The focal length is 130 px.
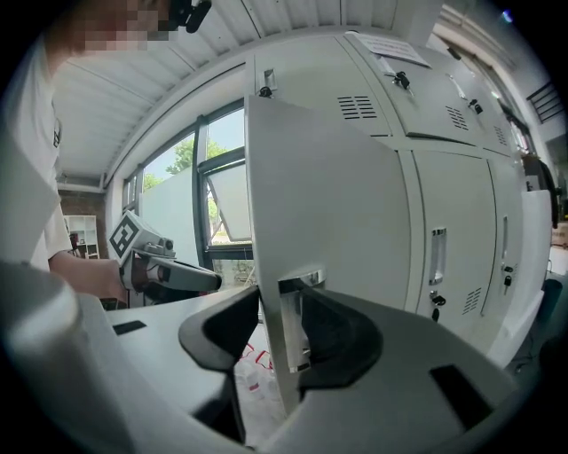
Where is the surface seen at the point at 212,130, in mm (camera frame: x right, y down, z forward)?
(-810, -1073, 1261)

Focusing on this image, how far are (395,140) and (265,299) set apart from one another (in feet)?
1.026

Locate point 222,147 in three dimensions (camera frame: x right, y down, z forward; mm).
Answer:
(-639, -805, 1237)

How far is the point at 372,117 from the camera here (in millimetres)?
186

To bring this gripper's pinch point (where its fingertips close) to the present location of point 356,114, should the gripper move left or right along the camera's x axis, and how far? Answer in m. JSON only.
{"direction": "right", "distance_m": 0.146}

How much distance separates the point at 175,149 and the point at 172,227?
1073mm

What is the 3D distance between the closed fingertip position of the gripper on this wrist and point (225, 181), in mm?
1352

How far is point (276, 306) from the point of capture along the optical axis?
8.8cm

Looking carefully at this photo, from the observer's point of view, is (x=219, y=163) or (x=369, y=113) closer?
(x=369, y=113)

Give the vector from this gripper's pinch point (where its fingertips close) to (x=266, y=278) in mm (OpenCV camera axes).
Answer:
(-4, -14, -17)

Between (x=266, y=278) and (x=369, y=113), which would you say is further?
(x=369, y=113)

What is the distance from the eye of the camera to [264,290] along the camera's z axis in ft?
0.294

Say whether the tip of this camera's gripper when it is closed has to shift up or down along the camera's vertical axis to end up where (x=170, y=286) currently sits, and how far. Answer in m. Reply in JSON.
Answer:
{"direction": "down", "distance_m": 0.033}

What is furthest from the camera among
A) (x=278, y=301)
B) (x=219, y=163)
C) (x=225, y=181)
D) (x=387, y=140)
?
(x=225, y=181)

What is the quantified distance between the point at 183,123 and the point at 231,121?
67.6cm

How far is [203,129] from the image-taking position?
1.200 m

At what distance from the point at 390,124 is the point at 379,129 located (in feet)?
0.102

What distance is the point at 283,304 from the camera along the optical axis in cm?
8.8

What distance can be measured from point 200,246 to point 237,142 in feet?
3.571

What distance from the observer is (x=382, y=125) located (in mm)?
182

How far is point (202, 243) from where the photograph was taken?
1.161 metres

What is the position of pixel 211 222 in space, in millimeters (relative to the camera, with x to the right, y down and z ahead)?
(-736, -17, 1294)

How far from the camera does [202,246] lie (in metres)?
1.158

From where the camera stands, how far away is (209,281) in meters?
0.166

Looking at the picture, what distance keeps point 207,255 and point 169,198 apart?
1.017 metres

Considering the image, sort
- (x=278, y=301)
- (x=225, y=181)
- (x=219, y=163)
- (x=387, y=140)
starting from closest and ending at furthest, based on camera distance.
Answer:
(x=278, y=301) → (x=387, y=140) → (x=219, y=163) → (x=225, y=181)
